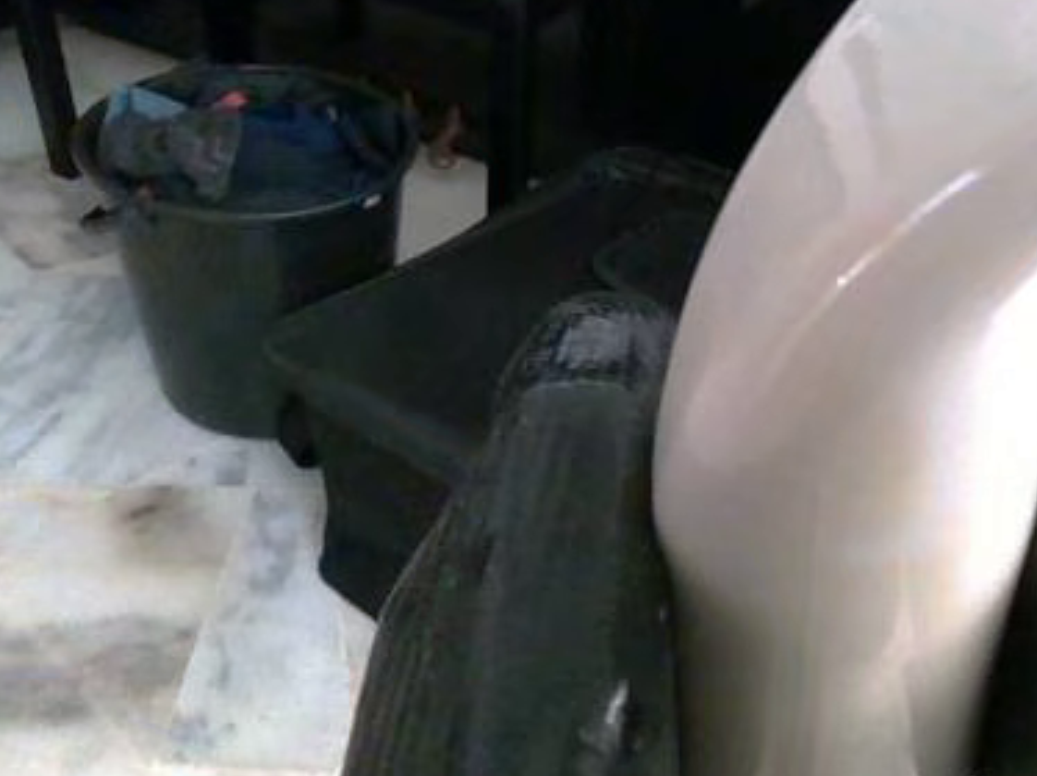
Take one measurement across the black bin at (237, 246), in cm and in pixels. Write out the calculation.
Actual span ≈ 25.0 cm
Opposite edges: (130, 287), (400, 186)
Span in pixels = √((400 − 130)² + (287 − 186)²) = 288 px
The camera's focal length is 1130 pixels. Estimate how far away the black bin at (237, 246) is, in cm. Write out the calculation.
Depth = focal length × actual span ÷ span in pixels = 1130 × 25.0 ÷ 288 = 98.1 cm
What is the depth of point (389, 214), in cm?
95.8
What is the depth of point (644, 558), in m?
0.06
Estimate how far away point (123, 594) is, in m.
0.89
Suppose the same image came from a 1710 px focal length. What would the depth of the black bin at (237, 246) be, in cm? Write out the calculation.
Depth = focal length × actual span ÷ span in pixels = 1710 × 25.0 ÷ 288 = 148.4 cm
